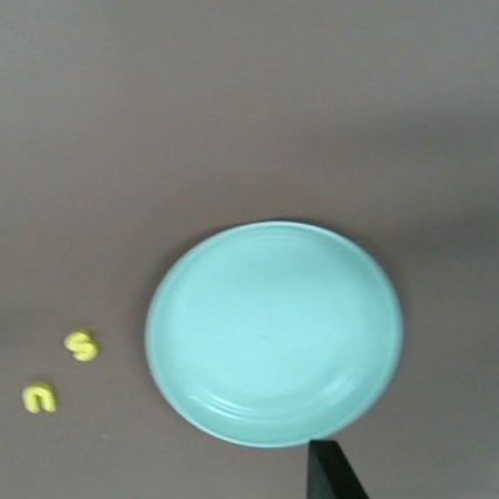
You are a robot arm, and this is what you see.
left or right of the gripper, the blue plate near column 274, row 327? Right
